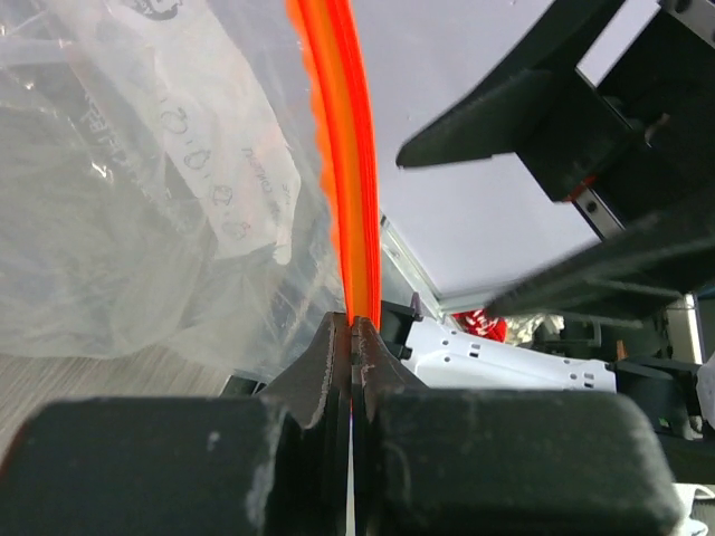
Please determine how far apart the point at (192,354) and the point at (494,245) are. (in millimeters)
508 mm
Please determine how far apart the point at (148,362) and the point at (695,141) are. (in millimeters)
404 mm
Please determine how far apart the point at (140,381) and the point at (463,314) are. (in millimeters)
634 mm
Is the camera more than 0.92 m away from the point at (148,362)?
no
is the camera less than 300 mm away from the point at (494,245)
no
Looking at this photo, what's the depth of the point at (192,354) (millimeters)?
419 mm
